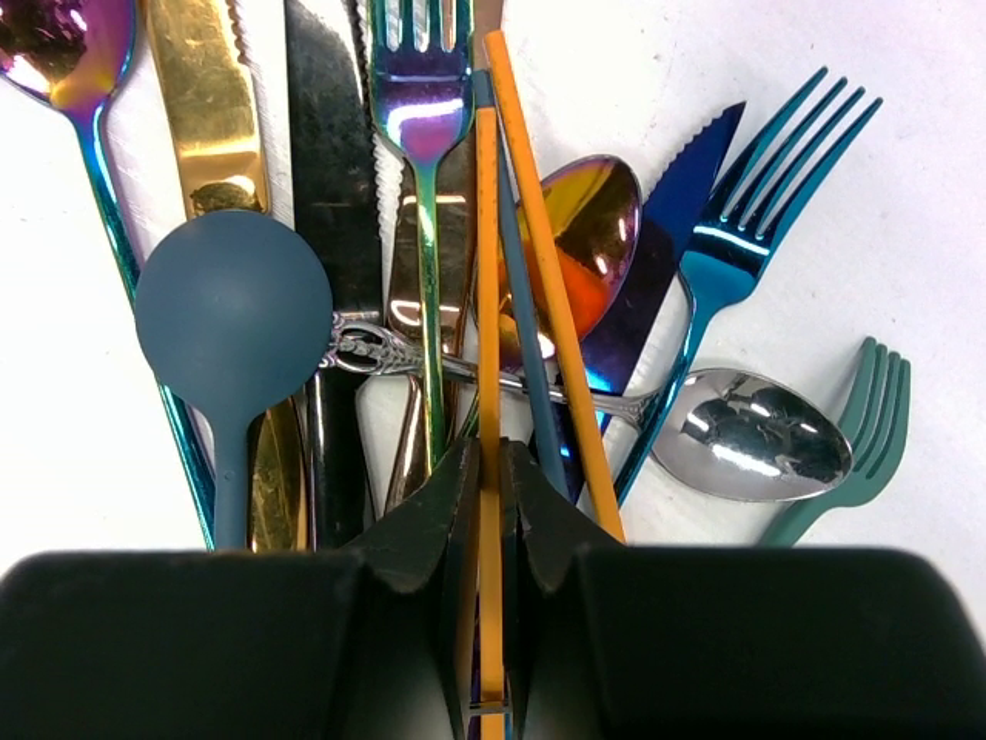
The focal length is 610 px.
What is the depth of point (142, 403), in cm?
14.6
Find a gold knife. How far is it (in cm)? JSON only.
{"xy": [196, 47], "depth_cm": 12.9}
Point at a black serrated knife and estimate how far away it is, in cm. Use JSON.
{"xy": [333, 170], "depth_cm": 13.8}
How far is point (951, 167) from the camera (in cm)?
16.5
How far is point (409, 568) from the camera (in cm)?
7.2
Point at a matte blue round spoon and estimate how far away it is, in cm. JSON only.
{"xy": [234, 296], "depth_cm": 12.8}
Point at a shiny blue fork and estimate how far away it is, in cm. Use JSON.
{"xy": [744, 222], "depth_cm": 15.5}
